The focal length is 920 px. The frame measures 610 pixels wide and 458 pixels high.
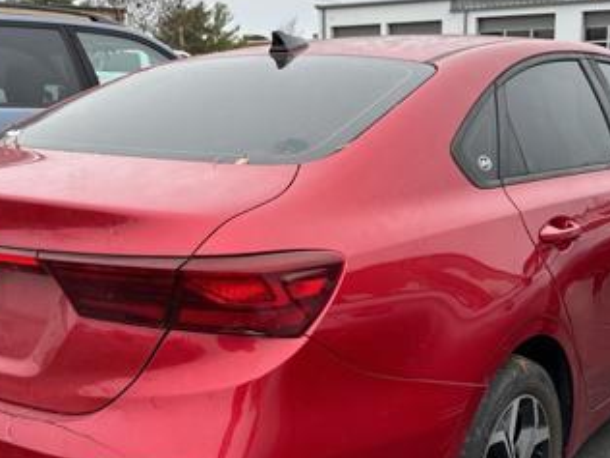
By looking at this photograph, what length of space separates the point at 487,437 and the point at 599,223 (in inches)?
37.4

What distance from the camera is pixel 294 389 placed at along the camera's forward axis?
1.86 metres

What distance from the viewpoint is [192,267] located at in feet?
6.08

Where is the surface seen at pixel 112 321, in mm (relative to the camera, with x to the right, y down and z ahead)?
(-404, 195, 1931)

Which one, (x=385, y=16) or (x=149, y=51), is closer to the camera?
(x=149, y=51)

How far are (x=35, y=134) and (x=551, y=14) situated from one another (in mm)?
41402

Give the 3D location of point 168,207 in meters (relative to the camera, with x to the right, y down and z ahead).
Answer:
(-0.29, -0.05, 1.97)

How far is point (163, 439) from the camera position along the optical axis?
72.4 inches

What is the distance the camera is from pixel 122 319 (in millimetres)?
1921

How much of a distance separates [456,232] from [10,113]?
356cm

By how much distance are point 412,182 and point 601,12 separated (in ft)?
135

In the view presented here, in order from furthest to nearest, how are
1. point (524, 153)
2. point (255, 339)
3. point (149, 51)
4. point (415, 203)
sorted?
point (149, 51) → point (524, 153) → point (415, 203) → point (255, 339)

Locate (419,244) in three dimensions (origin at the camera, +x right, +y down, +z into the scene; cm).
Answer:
(27, 4, 218)

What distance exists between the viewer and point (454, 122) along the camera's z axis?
254cm

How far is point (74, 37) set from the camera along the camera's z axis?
5619mm

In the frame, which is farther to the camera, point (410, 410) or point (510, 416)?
point (510, 416)

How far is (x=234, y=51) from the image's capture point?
11.0 ft

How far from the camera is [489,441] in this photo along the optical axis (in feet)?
7.65

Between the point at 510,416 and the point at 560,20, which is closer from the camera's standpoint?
the point at 510,416

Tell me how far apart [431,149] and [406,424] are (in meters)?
0.75

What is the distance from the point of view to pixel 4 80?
17.2ft

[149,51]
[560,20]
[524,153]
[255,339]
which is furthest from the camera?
[560,20]

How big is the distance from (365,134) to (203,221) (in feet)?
1.93
